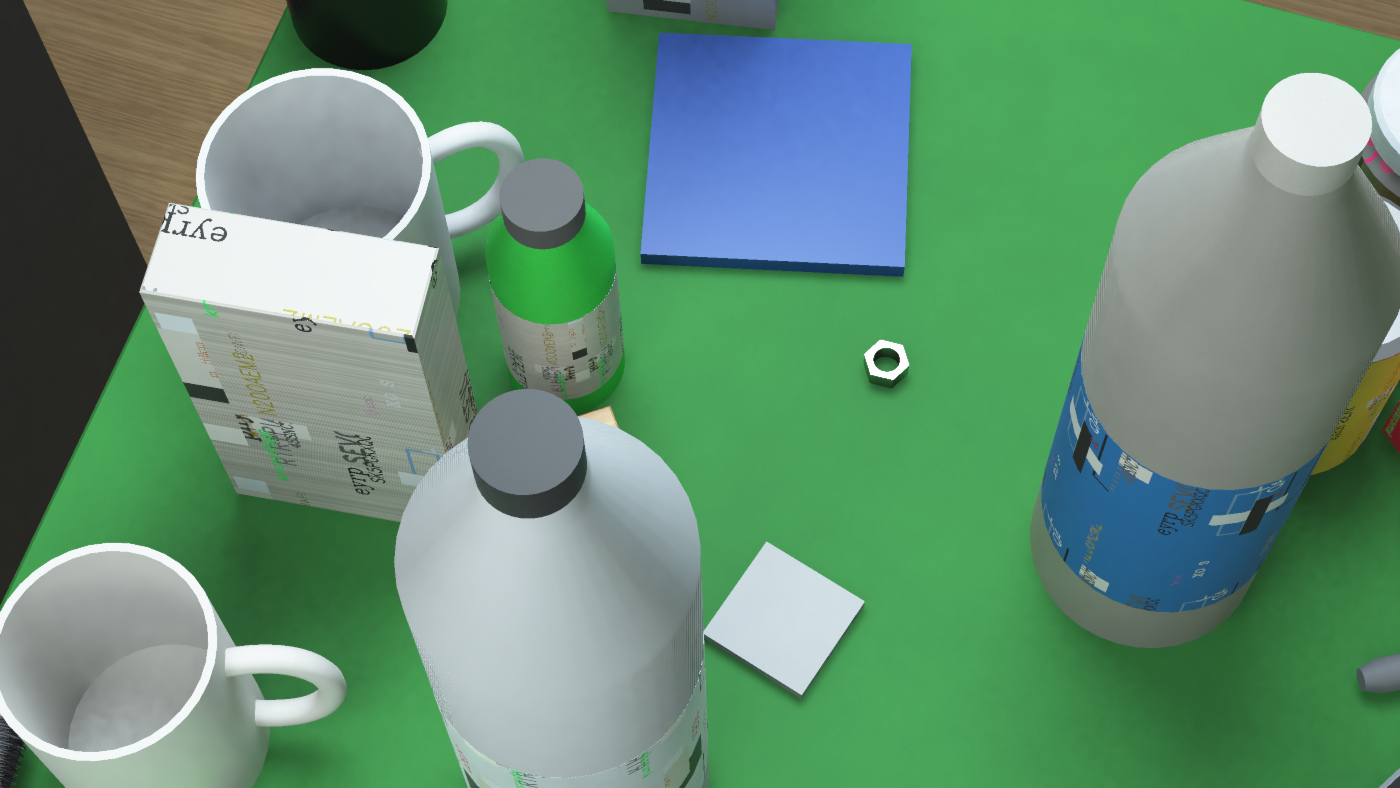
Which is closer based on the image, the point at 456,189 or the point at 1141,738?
the point at 1141,738

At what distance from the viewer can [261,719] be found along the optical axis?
88.2 centimetres

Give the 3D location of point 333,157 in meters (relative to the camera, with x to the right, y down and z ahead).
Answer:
(-0.148, -0.095, 0.965)

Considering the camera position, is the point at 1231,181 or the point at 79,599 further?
the point at 79,599

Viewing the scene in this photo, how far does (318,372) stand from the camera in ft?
2.710

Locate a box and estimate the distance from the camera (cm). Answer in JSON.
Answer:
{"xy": [312, 356], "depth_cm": 81.5}

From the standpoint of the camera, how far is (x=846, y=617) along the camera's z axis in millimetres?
919

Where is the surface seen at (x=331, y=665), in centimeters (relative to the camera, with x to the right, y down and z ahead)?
(-13.0, 9.6, 84.6)

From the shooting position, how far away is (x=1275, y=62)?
1030mm

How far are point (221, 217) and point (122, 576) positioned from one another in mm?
141

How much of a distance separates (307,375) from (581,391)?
146mm

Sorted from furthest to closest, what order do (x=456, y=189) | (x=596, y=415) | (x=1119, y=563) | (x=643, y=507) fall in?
(x=456, y=189)
(x=596, y=415)
(x=1119, y=563)
(x=643, y=507)

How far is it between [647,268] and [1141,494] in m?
0.270

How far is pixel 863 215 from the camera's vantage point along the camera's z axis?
3.250 feet

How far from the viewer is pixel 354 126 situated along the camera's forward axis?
0.942m

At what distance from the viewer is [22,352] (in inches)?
61.83

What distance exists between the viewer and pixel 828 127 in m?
1.009

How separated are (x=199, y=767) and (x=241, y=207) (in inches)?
9.07

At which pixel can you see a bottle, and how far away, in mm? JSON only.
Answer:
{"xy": [558, 603], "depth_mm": 649}
